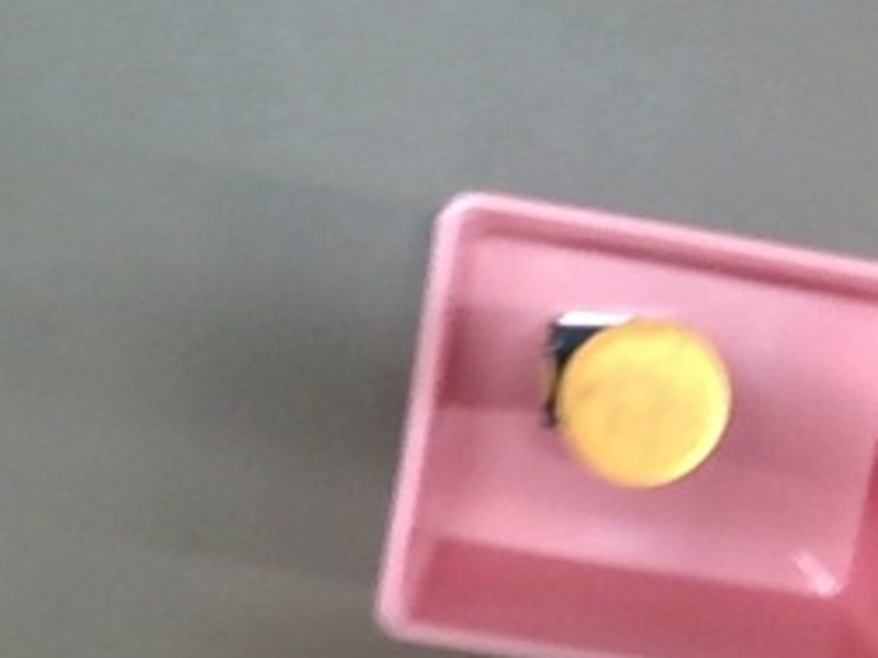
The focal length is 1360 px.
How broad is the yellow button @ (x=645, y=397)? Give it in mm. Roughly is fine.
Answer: 41
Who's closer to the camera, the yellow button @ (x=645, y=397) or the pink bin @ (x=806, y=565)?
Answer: yellow button
